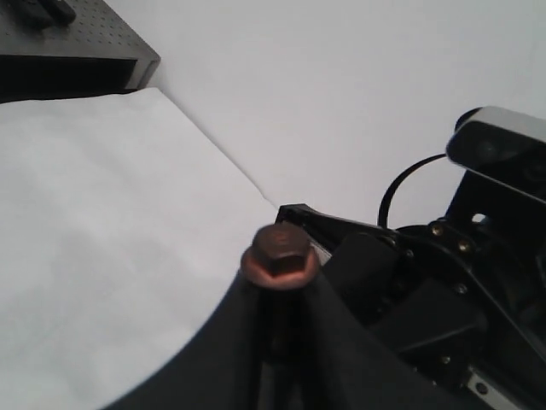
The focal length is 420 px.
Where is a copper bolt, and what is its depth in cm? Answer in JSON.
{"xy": [281, 260], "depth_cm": 9.7}
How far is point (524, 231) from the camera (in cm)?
18.6
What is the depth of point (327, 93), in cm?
67.1
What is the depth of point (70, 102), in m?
0.622
